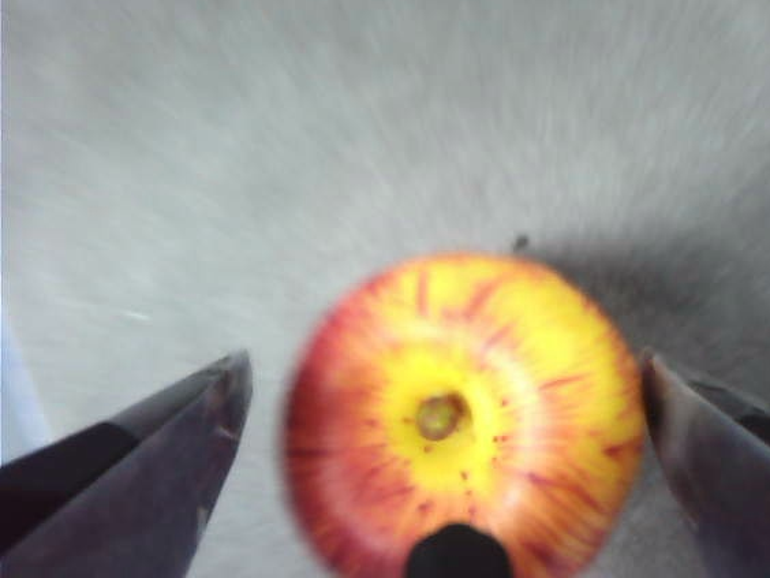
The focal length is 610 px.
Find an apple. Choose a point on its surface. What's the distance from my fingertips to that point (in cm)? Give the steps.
Where the fingertips would meet: pixel (447, 366), depth ≈ 13.4 cm
Apple: pixel (466, 392), depth ≈ 10.3 cm
Ahead = object depth - fingertip depth = 10.3 - 13.4 = -3.1 cm
Right of the fingertips ≈ 0.3 cm
Down from the fingertips ≈ -0.2 cm
Distance = √(ahead² + right² + down²) = √((-3.1)² + 0.3² + (-0.2)²) = 3.1 cm
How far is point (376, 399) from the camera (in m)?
0.10
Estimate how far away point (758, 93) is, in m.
0.17
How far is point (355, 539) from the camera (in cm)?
10.1
